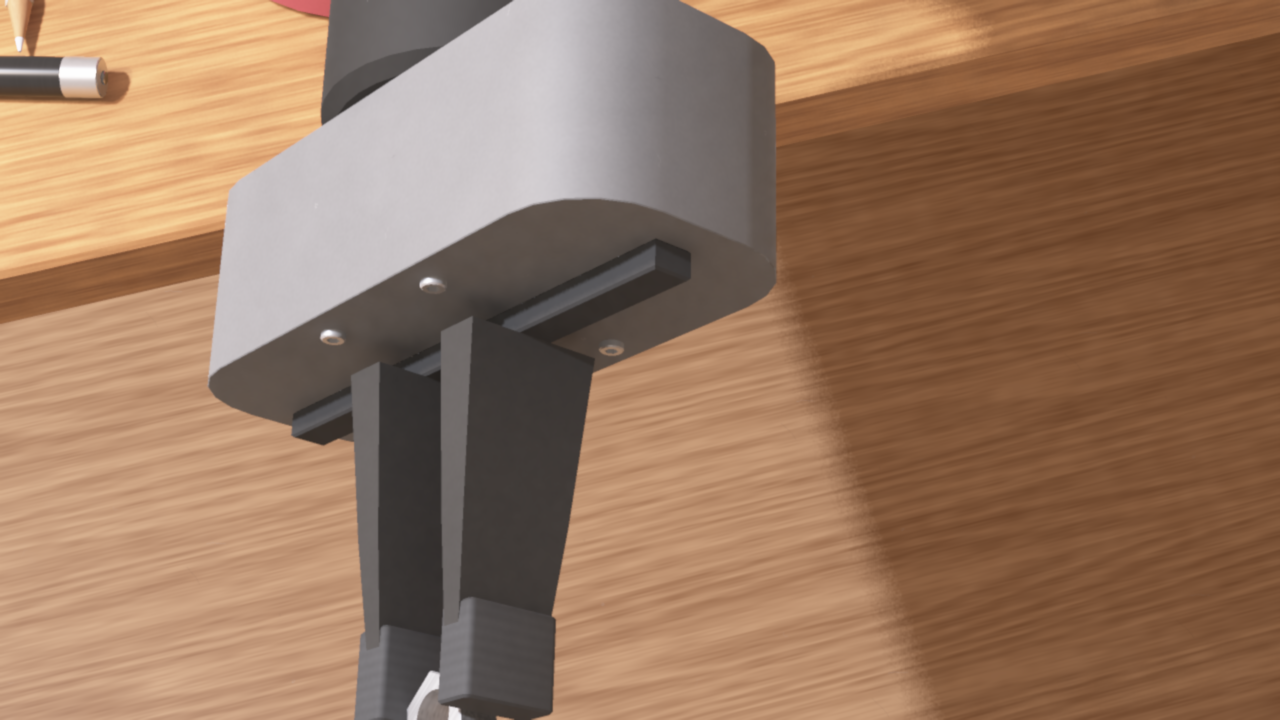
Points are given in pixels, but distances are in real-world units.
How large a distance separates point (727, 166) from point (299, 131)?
0.376 m

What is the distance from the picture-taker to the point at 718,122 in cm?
37.3

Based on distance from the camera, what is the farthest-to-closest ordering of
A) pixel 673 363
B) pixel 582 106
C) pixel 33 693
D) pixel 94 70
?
pixel 673 363
pixel 33 693
pixel 94 70
pixel 582 106

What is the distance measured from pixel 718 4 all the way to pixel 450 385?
0.385 metres

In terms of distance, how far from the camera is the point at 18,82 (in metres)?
0.720

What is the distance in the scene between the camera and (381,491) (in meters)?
0.398

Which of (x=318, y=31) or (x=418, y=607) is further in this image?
(x=318, y=31)

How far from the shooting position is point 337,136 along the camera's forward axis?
0.415 m

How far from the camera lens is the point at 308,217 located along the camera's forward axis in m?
0.415

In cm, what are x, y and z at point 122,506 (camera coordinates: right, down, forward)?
(-40.3, 11.4, 160.8)

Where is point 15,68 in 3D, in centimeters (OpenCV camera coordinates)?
(-21.7, -10.1, 71.9)

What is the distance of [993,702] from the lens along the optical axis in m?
1.509

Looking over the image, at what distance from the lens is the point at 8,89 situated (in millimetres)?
721

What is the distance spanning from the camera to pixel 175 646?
1.549m

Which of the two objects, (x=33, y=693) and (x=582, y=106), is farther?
(x=33, y=693)

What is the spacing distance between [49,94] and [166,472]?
93.2cm

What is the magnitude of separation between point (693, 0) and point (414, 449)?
0.373 meters
